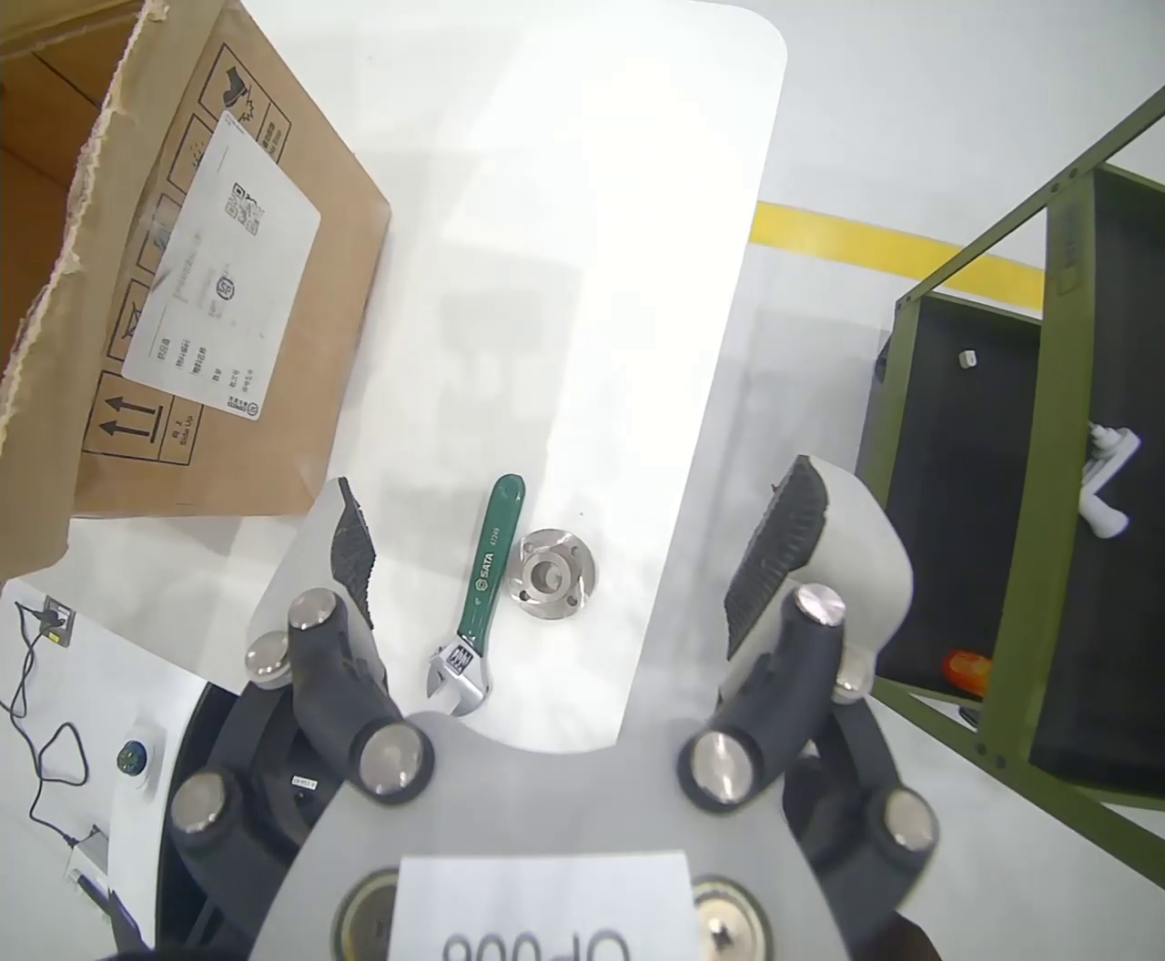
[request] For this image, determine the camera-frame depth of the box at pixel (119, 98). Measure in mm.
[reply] ~132 mm
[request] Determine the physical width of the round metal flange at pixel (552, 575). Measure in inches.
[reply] ~2.2 in
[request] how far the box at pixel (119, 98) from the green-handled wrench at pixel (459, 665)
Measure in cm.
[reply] ~30.2 cm
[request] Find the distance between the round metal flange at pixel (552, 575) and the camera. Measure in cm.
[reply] ~26.3 cm
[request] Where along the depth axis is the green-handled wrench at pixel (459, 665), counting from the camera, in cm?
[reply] ~27.5 cm
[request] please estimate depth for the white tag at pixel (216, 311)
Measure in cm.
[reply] ~20.7 cm
